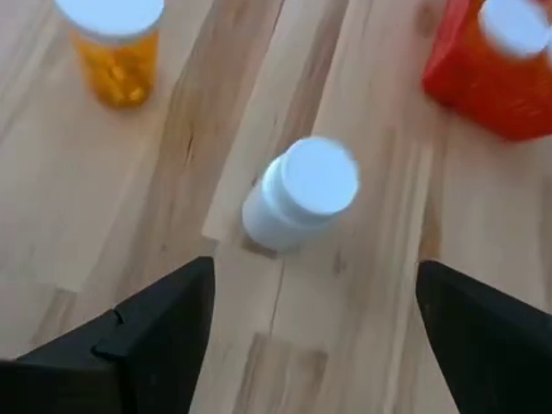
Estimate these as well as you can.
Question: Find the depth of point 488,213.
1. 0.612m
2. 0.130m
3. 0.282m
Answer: 3

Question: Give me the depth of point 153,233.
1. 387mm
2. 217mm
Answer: 2

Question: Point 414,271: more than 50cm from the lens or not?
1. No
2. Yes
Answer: 1

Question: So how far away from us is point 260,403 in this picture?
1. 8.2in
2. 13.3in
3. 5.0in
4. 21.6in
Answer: 1

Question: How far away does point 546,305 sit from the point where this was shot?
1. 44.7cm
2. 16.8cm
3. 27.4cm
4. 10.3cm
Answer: 3

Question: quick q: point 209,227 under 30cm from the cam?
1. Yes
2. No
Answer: 1

